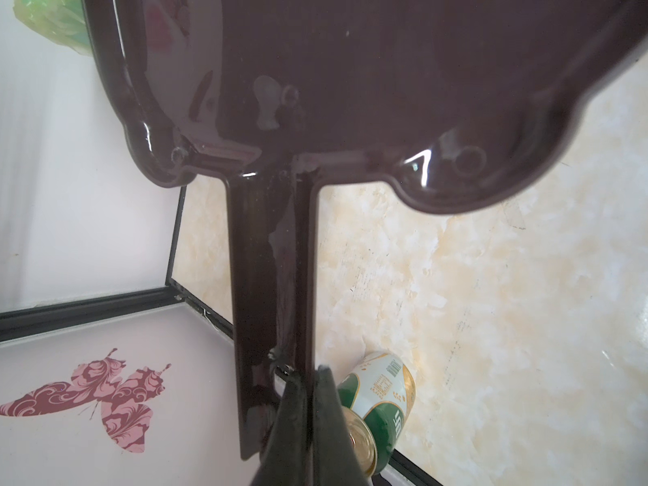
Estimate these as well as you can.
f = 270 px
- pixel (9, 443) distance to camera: 11 inches
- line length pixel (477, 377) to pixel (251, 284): 11 inches
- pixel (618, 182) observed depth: 9 inches
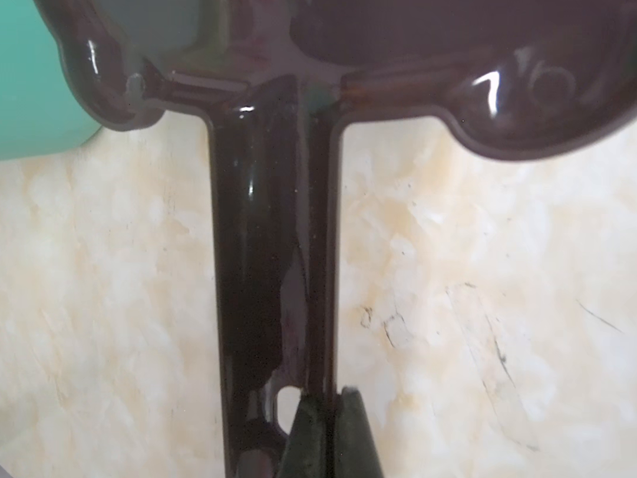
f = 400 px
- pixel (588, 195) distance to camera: 5 inches
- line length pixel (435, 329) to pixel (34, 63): 9 inches
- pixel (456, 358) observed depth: 7 inches
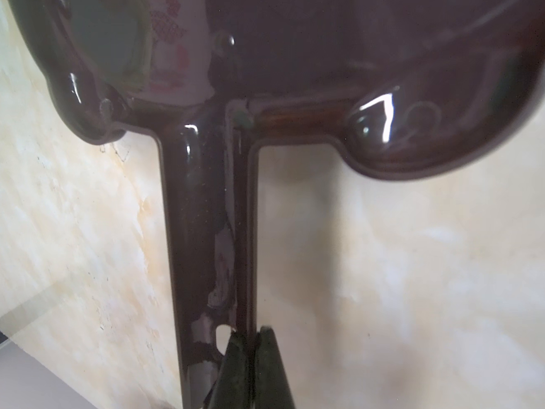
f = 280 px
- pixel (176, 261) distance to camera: 3 inches
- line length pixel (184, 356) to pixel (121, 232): 4 inches
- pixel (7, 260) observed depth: 11 inches
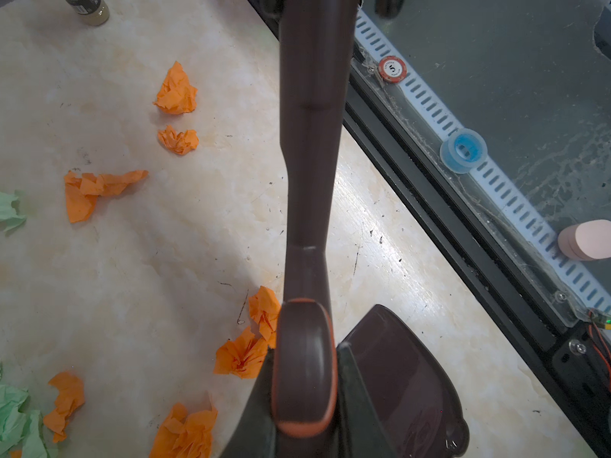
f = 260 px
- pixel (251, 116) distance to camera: 13 inches
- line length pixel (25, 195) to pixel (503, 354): 23 inches
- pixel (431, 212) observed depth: 13 inches
